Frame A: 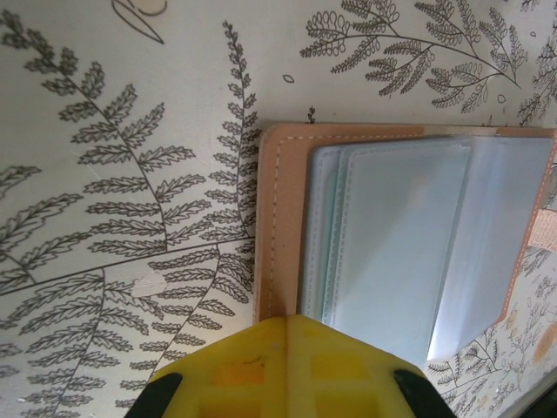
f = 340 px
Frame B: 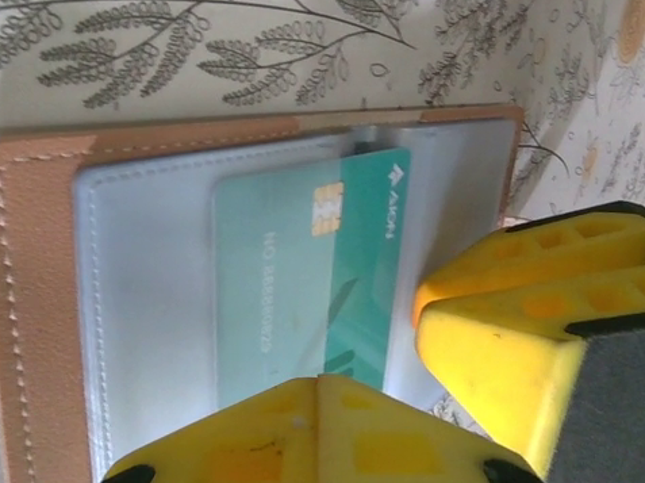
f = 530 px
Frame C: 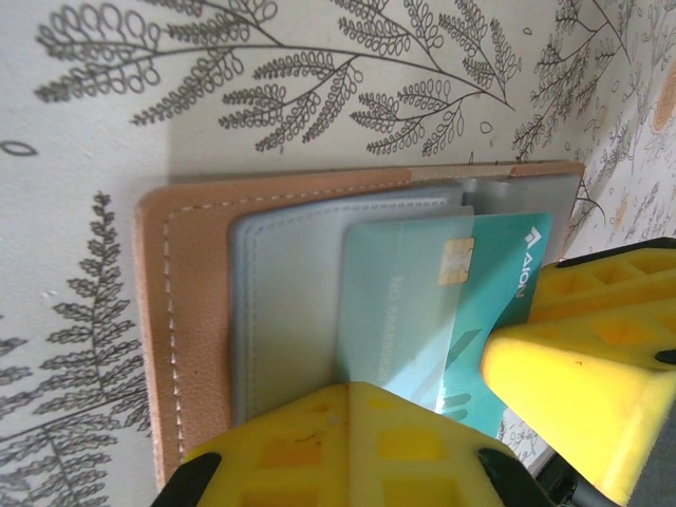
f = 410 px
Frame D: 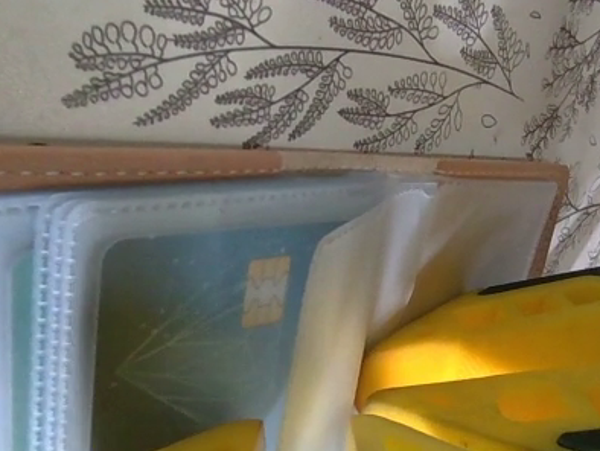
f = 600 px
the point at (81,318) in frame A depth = 2.8 in.
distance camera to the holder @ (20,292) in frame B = 3.1 in.
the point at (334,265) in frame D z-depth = 4.2 in.
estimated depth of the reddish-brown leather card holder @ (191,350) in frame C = 2.7 in.
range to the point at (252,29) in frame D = 3.5 in.
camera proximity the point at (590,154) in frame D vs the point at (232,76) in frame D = The point at (232,76) in frame D.
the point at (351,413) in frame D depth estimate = 4.9 in.
